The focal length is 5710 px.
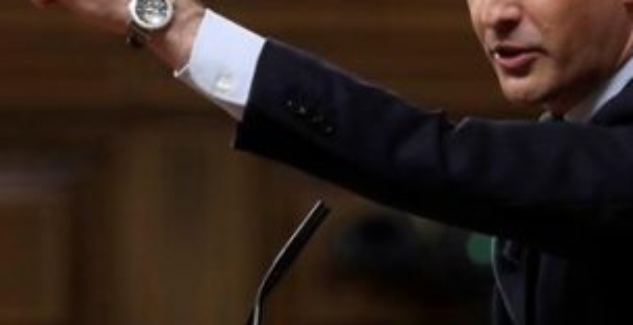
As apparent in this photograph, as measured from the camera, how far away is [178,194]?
1366cm

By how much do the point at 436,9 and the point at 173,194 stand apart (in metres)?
0.86

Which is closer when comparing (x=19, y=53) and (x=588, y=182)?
(x=588, y=182)

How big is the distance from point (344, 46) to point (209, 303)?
80 cm

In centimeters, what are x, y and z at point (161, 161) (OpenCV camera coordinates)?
(-37, 0, 1370)

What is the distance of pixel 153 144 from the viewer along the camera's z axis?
13711 millimetres

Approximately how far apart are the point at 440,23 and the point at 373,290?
78 cm

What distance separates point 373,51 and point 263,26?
30 cm

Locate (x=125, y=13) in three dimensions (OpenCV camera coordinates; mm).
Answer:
(-168, -131, 5030)

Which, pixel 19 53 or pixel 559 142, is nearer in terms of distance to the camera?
pixel 559 142

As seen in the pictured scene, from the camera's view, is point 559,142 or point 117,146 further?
point 117,146

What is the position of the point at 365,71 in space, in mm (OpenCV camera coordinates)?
(119, -221, 13913)

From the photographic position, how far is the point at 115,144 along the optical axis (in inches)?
540

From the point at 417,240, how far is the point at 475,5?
8.01m

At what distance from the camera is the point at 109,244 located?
44.8 feet

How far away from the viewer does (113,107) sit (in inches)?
541

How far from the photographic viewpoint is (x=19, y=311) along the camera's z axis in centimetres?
1359

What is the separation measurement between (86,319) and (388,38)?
1.07 meters

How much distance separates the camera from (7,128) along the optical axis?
13.8 metres

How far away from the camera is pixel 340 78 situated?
5171mm

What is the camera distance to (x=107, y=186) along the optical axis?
13.7 metres
